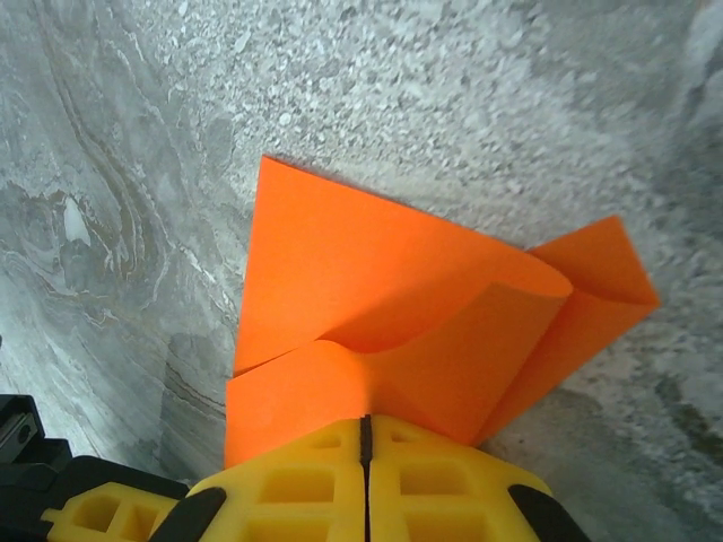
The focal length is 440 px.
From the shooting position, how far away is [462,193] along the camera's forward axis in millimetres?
73

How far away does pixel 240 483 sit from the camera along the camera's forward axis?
0.210ft

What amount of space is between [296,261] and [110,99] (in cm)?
8.8

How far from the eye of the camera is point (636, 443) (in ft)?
0.21

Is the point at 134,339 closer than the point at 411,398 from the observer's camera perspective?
No

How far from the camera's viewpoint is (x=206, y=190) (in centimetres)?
11.4

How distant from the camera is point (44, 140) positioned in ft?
0.55

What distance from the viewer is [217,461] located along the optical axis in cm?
14.0

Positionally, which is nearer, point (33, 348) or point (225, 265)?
point (225, 265)

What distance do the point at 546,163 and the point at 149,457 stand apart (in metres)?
0.18

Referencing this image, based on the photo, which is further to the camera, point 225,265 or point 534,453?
point 225,265

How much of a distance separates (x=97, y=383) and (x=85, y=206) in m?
0.08

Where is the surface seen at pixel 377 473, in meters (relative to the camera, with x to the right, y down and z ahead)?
(0.002, 0.030, 0.066)

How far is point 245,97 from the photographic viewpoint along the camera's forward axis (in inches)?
3.87

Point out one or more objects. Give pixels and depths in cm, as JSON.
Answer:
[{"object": "paper", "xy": [339, 271], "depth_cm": 9.1}]

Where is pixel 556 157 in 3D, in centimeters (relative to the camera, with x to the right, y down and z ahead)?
(2.8, -1.6, 6.3)

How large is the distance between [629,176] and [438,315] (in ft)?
0.12

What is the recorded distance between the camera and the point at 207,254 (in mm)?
120
